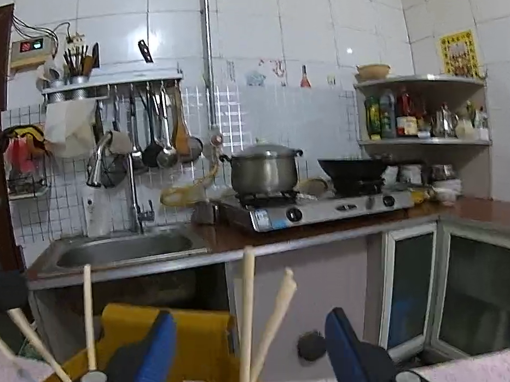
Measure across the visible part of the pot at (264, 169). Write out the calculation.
Physical size ≈ 17.9 cm
Edges: (261, 144), (261, 195)
Apparent size = 195 − 144 = 51 px
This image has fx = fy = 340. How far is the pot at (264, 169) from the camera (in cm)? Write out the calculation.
Depth = focal length × physical size ÷ apparent size = 340 × 17.9 ÷ 51 = 119.3 cm
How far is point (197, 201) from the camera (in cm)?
144.5
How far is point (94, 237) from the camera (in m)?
1.25
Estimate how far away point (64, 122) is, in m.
1.08
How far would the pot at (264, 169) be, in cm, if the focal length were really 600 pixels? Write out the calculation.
Depth = focal length × physical size ÷ apparent size = 600 × 17.9 ÷ 51 = 210.6 cm
